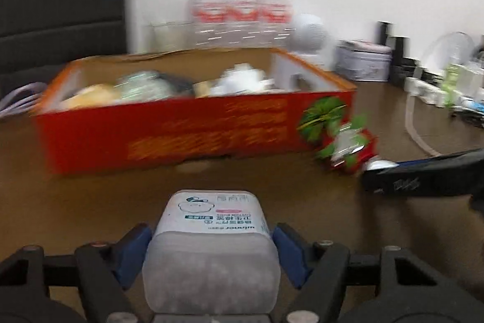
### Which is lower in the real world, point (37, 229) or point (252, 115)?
point (37, 229)

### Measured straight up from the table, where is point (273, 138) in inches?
0.8

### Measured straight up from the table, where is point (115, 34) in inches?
3.9

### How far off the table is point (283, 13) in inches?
5.0

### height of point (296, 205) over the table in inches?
0.0

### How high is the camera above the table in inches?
6.4

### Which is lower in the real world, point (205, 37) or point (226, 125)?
point (226, 125)

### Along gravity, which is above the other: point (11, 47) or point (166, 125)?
point (11, 47)

